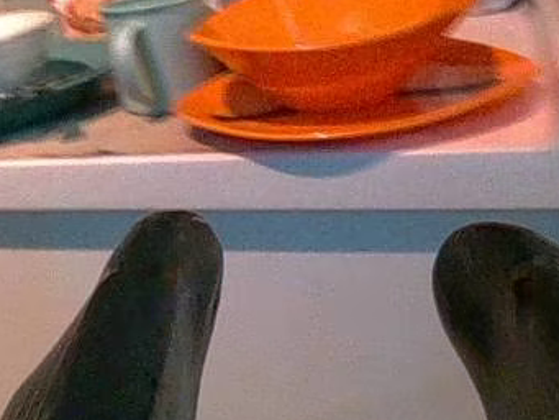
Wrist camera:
Is a pale grey-green mug visible? Yes or no? Yes.
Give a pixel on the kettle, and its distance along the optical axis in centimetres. The camera can't see the kettle from here.
Find the distance between point (x=145, y=371) and the camera. 6.2 centimetres from the camera.
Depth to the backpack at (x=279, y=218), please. The camera can't see the backpack from here.
Find a flat orange plate. Give the pixel, then the depth in centimetres. (x=356, y=107), 40.0 centimetres
Tell me how far into the scene point (x=310, y=102) sits, measured from the camera. I'd say 39.4 centimetres.
